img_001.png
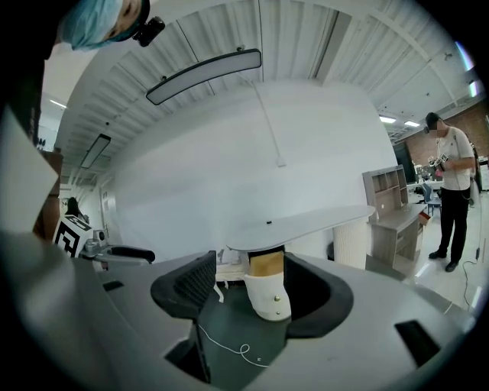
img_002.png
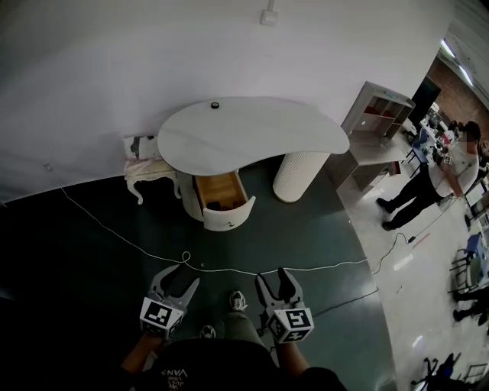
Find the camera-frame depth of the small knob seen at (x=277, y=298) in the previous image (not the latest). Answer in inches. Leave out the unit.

15.5

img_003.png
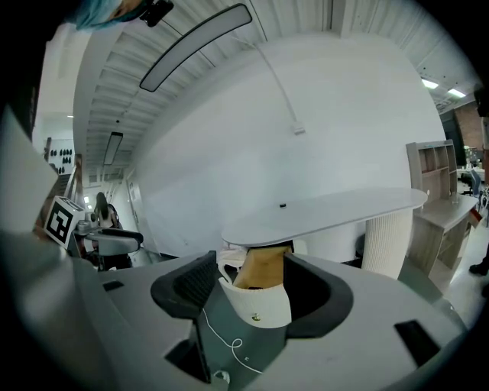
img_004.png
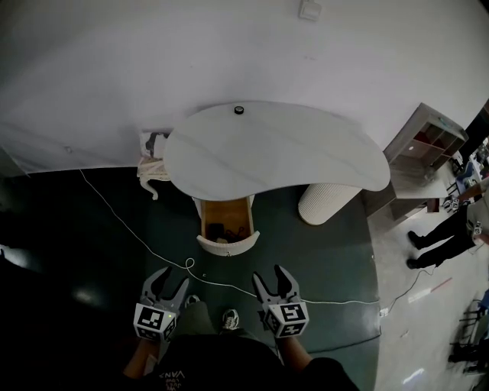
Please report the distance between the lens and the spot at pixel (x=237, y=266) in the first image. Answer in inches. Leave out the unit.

40.1

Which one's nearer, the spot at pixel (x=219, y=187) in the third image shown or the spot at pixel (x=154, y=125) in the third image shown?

spot at pixel (x=219, y=187) in the third image shown

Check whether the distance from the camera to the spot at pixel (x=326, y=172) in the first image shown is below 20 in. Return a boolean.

False

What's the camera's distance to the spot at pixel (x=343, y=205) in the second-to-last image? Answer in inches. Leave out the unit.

19.9

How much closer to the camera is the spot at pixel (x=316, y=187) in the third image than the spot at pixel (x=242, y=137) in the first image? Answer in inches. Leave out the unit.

16.1

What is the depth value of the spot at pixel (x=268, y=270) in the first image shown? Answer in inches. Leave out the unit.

27.6

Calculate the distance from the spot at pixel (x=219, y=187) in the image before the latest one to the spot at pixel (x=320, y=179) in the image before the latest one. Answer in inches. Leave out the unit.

37.5

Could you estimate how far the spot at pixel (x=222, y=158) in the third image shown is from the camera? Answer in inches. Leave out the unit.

44.3

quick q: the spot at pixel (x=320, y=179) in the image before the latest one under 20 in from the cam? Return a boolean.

False

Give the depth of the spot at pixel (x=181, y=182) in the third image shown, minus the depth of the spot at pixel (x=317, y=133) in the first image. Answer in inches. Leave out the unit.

9.2

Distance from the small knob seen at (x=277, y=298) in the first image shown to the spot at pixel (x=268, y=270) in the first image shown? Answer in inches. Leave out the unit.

12.4

